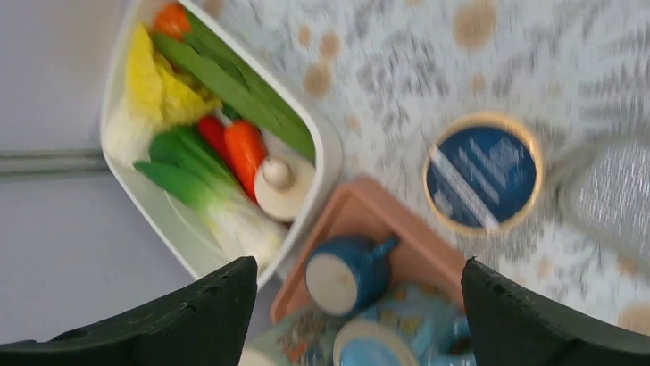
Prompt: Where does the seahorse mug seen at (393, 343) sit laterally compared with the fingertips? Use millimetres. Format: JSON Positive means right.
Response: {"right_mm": 26}

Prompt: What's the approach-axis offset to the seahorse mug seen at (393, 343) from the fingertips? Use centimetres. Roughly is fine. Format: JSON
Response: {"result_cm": 4}

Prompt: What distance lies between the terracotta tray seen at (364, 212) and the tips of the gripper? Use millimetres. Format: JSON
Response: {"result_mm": 277}

